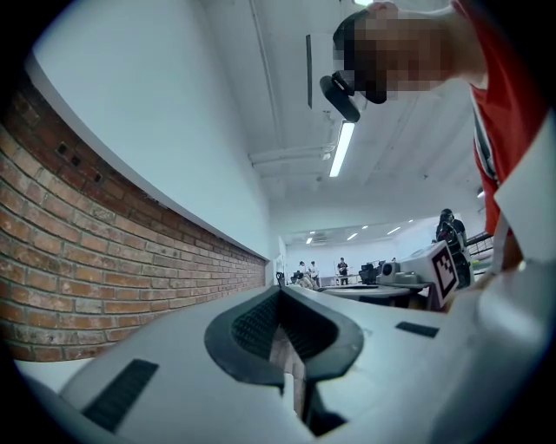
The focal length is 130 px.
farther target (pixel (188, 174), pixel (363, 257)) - pixel (363, 257)
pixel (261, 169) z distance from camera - 263 centimeters
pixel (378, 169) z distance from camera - 299 centimeters
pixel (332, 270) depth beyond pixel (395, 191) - 181 centimeters
